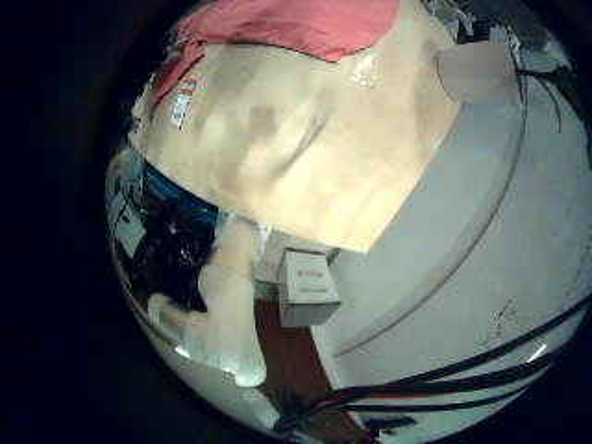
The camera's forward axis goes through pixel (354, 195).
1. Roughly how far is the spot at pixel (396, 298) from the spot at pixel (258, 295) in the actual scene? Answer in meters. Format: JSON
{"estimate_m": 1.449}
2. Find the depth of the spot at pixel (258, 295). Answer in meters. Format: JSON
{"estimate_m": 1.091}
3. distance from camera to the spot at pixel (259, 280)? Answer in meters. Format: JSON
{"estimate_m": 1.238}
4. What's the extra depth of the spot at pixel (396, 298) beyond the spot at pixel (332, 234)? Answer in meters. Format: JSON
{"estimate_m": 0.332}
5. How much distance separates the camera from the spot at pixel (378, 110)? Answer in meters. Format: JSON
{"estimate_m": 0.253}
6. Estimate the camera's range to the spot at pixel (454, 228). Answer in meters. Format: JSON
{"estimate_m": 0.601}
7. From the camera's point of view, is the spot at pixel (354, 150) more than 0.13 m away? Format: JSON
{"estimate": true}
